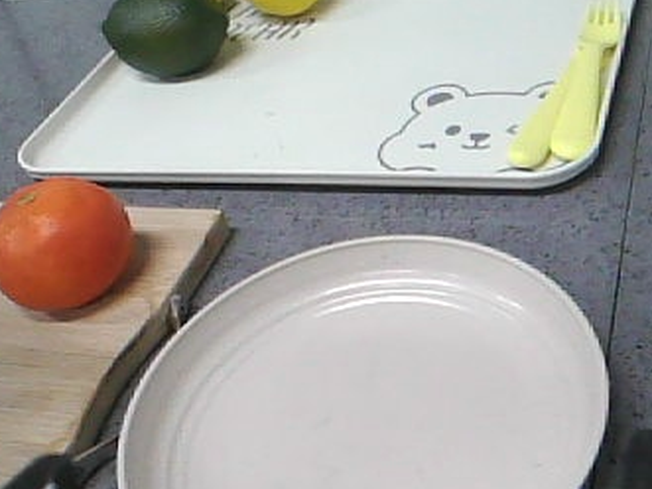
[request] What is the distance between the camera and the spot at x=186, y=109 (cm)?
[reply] Roughly 66.0 centimeters
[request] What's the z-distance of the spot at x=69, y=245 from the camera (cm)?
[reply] Roughly 46.4 centimeters
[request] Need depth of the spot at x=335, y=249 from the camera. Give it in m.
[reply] Roughly 0.463 meters
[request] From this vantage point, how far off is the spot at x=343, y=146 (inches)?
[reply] Roughly 22.7 inches
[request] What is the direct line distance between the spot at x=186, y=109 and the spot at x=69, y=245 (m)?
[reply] Roughly 0.218 meters
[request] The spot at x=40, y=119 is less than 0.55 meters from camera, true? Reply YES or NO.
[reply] NO
